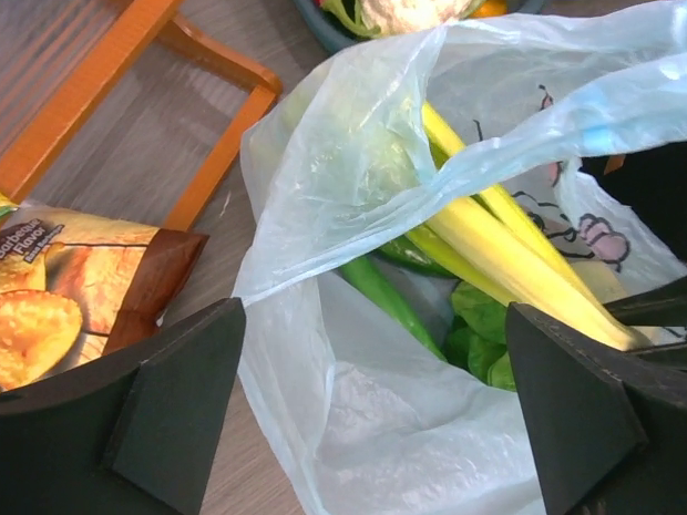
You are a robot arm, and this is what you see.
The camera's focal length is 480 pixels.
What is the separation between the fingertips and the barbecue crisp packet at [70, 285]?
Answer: 25.7 centimeters.
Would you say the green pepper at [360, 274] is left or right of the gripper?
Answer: Left.
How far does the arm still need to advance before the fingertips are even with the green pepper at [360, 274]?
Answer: 16.7 centimeters.
